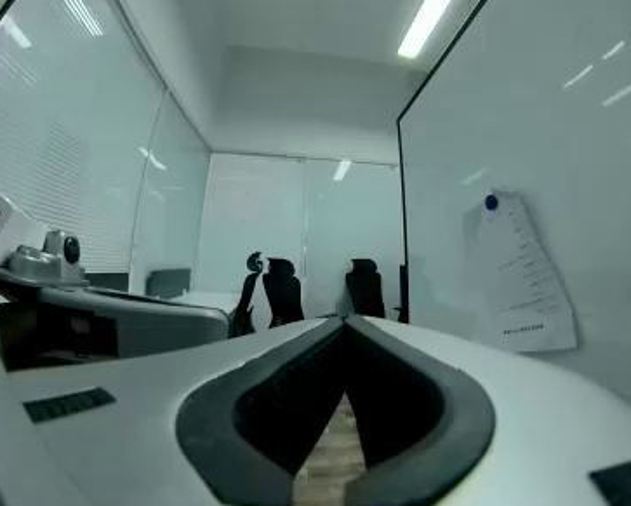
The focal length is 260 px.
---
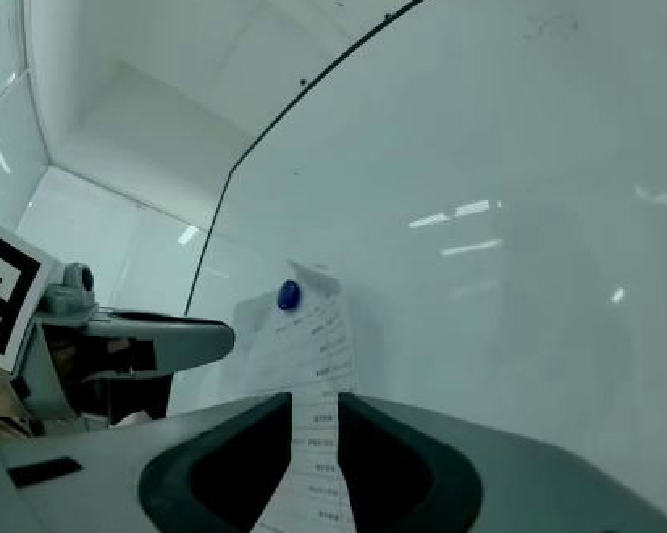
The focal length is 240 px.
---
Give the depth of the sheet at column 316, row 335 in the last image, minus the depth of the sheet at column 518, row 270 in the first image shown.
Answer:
-0.19 m
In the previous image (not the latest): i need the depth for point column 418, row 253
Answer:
Roughly 0.80 m
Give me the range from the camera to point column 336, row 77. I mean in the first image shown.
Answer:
Roughly 2.80 m
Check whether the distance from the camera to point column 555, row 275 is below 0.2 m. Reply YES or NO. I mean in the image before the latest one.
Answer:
NO
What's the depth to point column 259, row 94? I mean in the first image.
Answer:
Roughly 2.79 m
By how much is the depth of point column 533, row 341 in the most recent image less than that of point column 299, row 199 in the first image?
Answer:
2.85 m
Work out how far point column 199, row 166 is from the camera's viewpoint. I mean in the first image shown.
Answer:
Roughly 2.59 m
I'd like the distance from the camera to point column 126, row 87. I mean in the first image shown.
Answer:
Roughly 1.20 m
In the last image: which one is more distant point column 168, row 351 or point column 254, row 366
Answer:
Point column 254, row 366
